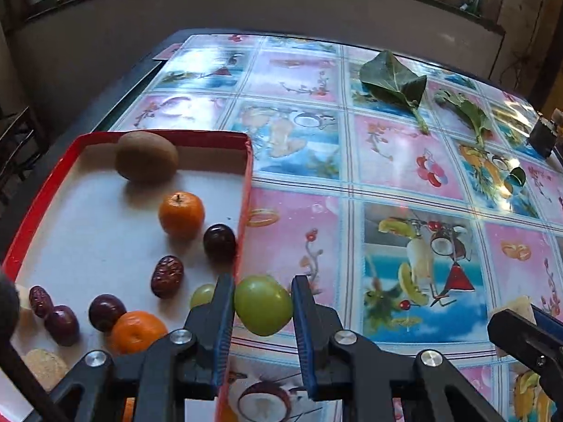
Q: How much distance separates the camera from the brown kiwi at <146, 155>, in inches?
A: 9.3 in
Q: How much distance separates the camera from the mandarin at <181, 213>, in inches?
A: 8.0 in
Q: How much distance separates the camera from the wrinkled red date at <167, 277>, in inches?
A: 7.2 in
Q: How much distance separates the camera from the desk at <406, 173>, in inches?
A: 10.9 in
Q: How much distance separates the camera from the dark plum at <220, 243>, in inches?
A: 7.8 in
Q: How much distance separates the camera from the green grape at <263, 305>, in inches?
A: 4.3 in
